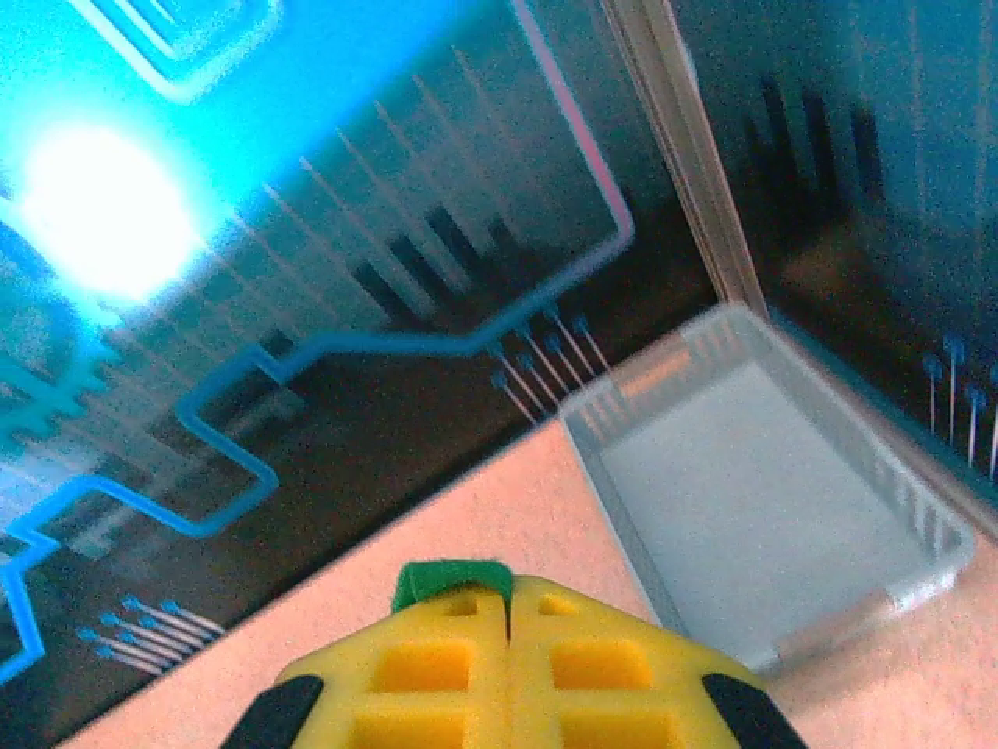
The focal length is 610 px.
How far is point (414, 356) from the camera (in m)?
0.64
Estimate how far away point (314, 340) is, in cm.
59.2
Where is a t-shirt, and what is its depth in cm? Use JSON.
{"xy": [452, 582], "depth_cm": 8.3}
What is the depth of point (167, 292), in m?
0.52
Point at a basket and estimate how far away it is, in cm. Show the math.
Pixel: (764, 500)
Opposite edges: (667, 343), (853, 636)
Span in pixels = √((853 − 667)² + (636 − 343)²) = 347 px
Actual span ≈ 29.7 cm
Distance = focal length × actual span ÷ span in pixels = 610 × 29.7 ÷ 347 = 52.2 cm
